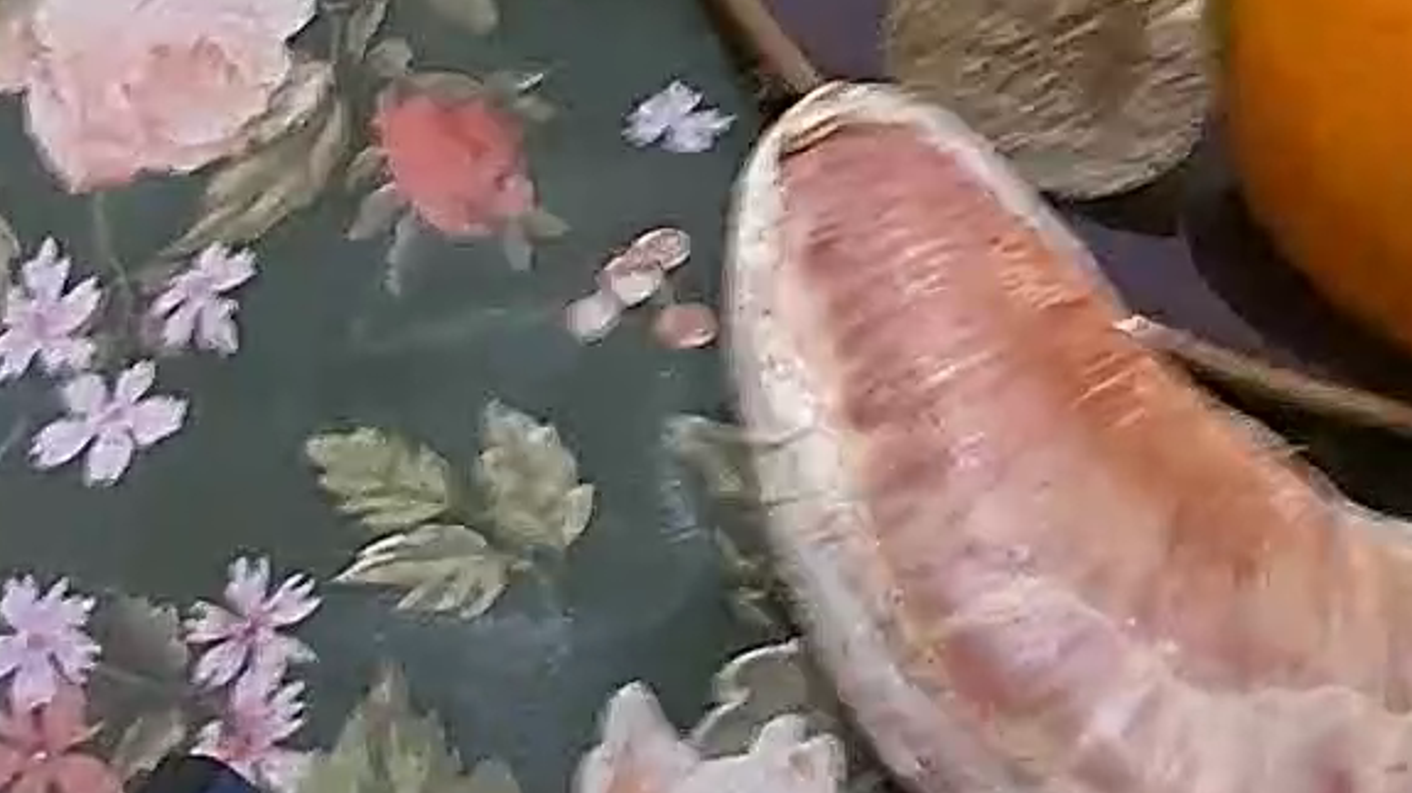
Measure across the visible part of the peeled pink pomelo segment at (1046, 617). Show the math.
Actual span ≈ 4.4 cm
Endpoints: (907, 791), (1219, 403)
Apparent span = √((1219 − 907)² + (791 − 403)²) = 498 px
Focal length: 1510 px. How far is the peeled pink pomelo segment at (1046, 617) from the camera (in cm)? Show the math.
Depth = focal length × actual span ÷ apparent span = 1510 × 4.4 ÷ 498 = 13.3 cm
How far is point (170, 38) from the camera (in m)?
0.17
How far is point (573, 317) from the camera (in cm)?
15.7
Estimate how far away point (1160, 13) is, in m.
0.15
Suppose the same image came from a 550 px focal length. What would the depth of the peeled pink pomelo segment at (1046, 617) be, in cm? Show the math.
Depth = focal length × actual span ÷ apparent span = 550 × 4.4 ÷ 498 = 4.9 cm
